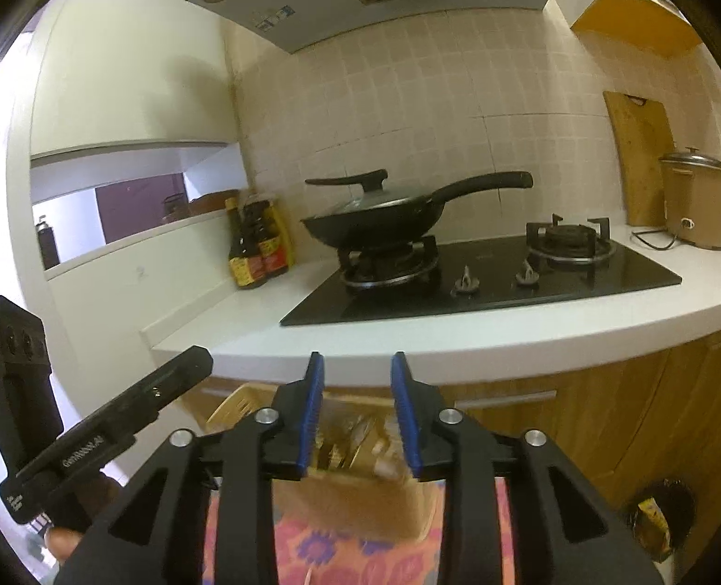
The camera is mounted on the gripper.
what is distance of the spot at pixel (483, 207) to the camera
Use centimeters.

76.9

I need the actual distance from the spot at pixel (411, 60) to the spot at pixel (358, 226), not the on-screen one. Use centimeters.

63.0

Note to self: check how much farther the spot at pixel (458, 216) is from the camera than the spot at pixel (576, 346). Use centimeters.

54.2

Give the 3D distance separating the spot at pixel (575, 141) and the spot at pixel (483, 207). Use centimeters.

39.8

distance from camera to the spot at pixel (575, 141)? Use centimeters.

59.1

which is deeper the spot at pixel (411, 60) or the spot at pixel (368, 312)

spot at pixel (411, 60)

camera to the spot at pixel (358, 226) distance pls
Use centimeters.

48.5

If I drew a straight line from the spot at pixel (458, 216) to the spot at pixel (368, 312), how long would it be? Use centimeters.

52.1

